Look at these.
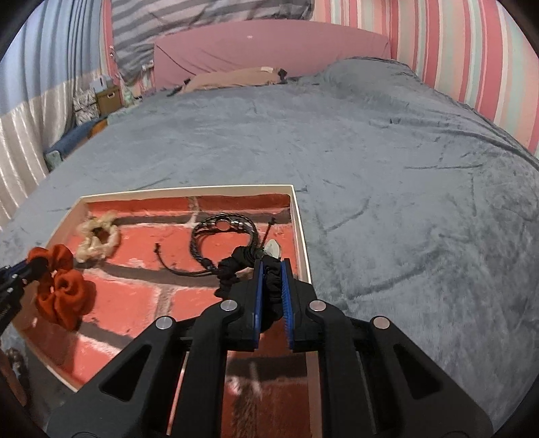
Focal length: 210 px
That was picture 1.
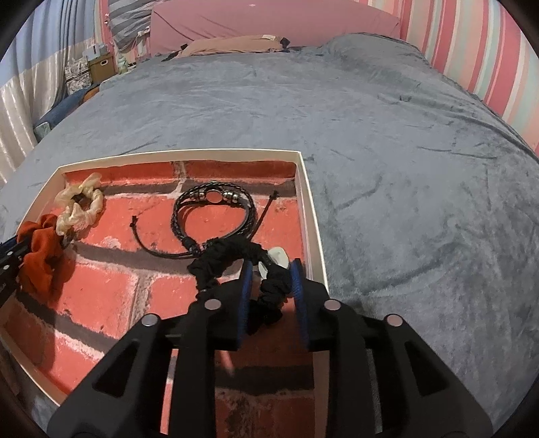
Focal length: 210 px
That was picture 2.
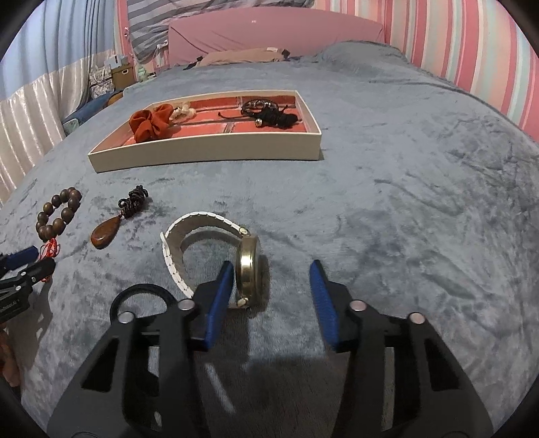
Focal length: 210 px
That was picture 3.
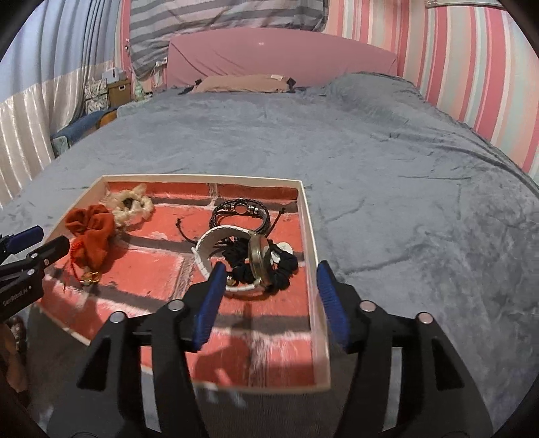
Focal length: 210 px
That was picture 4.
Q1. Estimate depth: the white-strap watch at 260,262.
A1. Looking through the camera, the white-strap watch at 260,262 is about 15.5 cm away.

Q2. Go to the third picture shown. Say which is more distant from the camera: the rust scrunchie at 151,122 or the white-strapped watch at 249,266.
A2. Of the rust scrunchie at 151,122 and the white-strapped watch at 249,266, the more remote from the camera is the rust scrunchie.

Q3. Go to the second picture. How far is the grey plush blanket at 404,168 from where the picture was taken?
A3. The photo places the grey plush blanket at 404,168 at a depth of 23.3 cm.

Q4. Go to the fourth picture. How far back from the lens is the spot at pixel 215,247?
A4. The z-distance from the camera to the spot at pixel 215,247 is 21.3 cm.

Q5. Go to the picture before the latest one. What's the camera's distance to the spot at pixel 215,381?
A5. The range from the camera to the spot at pixel 215,381 is 8.9 cm.

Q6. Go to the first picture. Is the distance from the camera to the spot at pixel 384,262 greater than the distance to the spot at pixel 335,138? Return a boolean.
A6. false

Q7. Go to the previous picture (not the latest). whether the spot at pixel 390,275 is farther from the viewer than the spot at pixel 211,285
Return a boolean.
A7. true

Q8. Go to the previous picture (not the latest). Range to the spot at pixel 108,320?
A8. The camera sees the spot at pixel 108,320 at a depth of 10.2 cm.

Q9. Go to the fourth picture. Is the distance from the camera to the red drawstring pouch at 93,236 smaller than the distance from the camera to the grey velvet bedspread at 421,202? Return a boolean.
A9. true

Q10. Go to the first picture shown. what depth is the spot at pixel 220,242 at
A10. The distance between the lens and the spot at pixel 220,242 is 21.0 cm.

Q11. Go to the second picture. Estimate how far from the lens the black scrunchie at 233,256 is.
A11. Measured from the camera, the black scrunchie at 233,256 is 14.4 cm away.

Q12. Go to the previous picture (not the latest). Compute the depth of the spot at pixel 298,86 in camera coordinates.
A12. The photo places the spot at pixel 298,86 at a depth of 55.2 cm.

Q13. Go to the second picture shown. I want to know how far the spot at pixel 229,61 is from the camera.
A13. The z-distance from the camera to the spot at pixel 229,61 is 68.4 cm.

